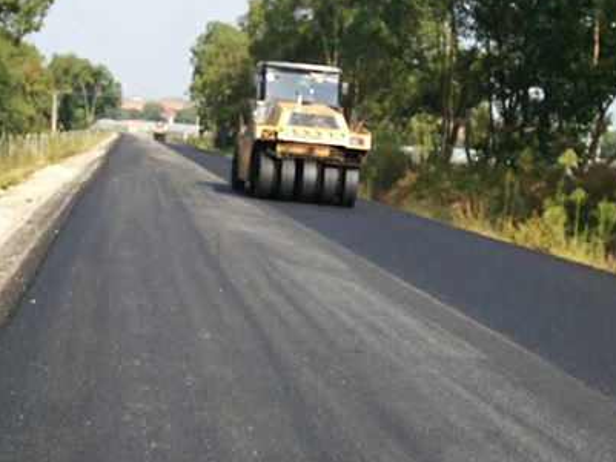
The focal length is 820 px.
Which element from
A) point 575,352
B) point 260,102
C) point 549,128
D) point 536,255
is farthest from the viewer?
point 549,128

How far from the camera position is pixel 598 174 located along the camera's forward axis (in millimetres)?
16707

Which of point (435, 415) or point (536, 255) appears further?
point (536, 255)

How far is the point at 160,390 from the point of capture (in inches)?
189

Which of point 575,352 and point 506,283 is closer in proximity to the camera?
point 575,352

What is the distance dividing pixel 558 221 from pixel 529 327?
729 cm

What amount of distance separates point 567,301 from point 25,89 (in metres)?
68.3

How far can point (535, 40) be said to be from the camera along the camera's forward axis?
23.4m

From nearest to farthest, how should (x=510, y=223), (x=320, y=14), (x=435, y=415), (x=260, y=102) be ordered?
(x=435, y=415)
(x=510, y=223)
(x=260, y=102)
(x=320, y=14)

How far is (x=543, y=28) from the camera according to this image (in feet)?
75.5

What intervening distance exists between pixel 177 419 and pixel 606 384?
9.76 ft

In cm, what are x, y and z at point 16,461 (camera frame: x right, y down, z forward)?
(-134, 106, 376)

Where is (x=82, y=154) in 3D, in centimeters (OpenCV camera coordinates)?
(-1257, -427, 4509)

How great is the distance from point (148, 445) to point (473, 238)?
10097 millimetres

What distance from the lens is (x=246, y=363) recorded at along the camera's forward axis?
5.42m

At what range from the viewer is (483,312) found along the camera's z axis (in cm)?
766

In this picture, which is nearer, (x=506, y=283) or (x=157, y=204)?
(x=506, y=283)

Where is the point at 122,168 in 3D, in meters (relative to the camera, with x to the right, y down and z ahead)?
(-6.76, -2.29, 29.51)

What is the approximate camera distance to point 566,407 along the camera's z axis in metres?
5.06

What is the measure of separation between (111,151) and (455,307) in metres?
47.1

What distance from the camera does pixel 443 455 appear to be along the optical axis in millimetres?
4131

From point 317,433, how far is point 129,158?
118ft

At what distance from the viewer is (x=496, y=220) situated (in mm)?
16654
